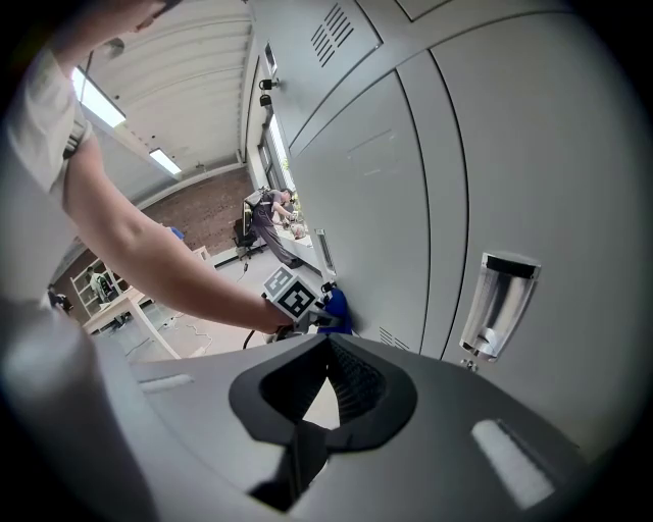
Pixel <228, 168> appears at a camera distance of 3.42 metres.
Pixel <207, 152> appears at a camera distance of 2.67 metres.
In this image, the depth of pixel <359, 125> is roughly 0.12 metres.
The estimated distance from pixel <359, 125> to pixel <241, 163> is 4.88 metres.
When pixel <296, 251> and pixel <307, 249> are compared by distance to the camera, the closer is pixel <307, 249>.
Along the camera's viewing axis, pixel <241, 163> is 3.53 metres out.
